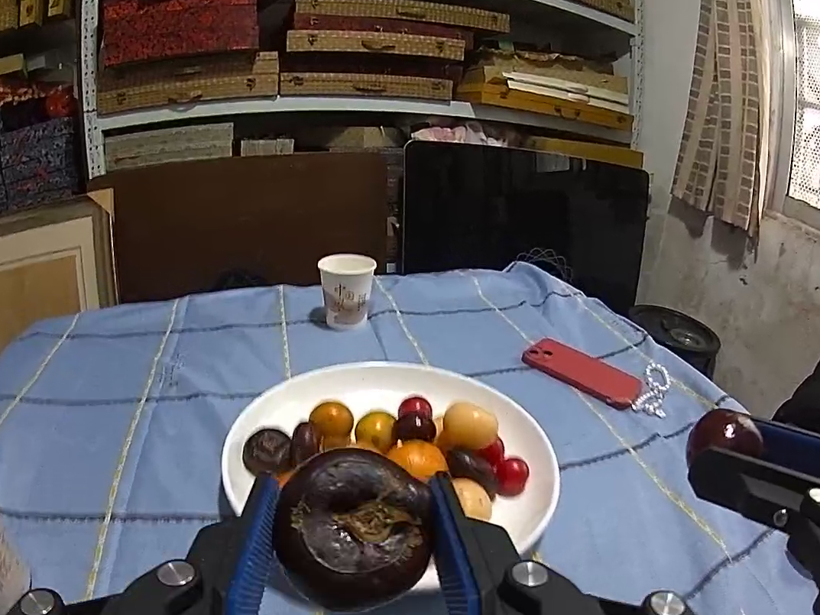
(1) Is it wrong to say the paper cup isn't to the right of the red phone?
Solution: no
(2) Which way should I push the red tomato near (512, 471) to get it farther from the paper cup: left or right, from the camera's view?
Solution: right
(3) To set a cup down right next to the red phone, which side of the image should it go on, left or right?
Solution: right
